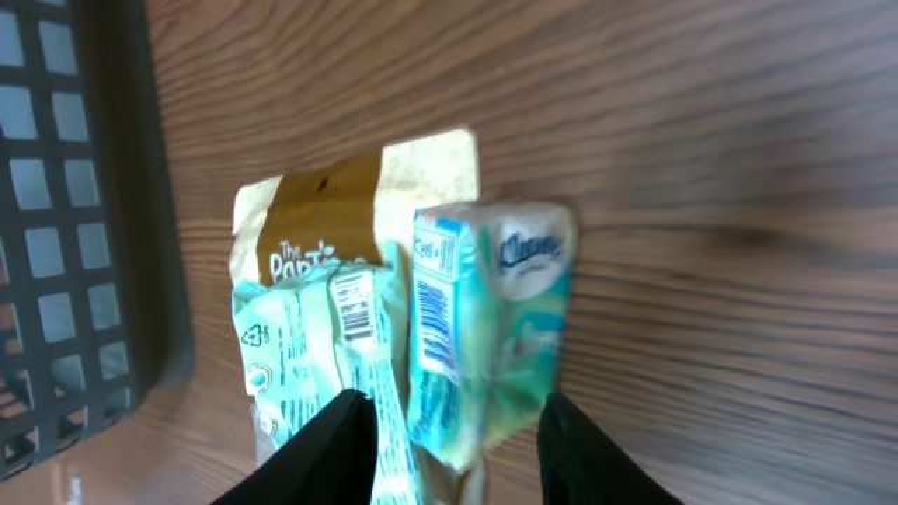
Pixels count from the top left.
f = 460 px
Estimate the barcode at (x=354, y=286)'s position minus the fingertip point, component-wise along the camera axes x forward, y right, z down, in centimetres. (7.9, -3.6, -2.1)
Describe the Kleenex tissue pack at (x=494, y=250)'s position with the gripper's fingertips as the reference point: three values x, y, z in centimetres, camera axes x forward, y right, z down. (2.1, 1.2, -3.5)
